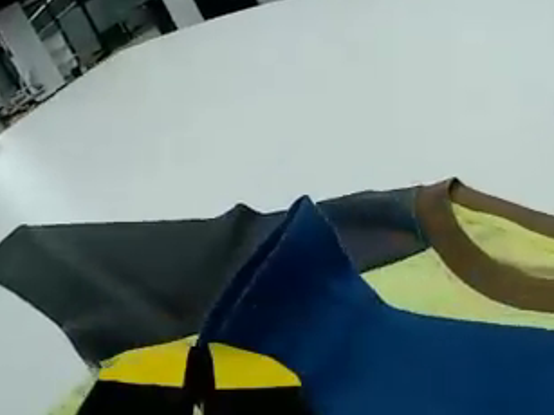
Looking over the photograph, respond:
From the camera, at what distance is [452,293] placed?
0.531 ft

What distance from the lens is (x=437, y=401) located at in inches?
4.75

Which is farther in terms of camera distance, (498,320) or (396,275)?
(396,275)

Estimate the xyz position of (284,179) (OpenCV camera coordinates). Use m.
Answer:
(0.006, -0.021, 0.293)

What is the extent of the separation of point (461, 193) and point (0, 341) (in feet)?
1.15

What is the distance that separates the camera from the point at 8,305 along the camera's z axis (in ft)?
0.91

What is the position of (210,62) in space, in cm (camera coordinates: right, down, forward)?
(-11.5, -26.3, 64.7)

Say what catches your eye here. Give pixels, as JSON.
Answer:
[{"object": "brown ribbed-looking collar", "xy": [533, 255]}]

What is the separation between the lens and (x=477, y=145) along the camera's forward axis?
0.24 meters

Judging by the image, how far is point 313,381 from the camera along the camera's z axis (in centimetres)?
14.7

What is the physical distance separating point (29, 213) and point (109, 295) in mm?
286

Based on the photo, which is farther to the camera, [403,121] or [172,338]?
[403,121]

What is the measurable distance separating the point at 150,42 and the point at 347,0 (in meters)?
0.80

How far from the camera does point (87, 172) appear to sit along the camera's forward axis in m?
0.46

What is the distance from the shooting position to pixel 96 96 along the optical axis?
2.763ft

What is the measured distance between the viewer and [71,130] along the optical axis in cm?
67.8

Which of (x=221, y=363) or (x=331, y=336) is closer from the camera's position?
(x=221, y=363)

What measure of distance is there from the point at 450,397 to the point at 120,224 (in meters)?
0.29
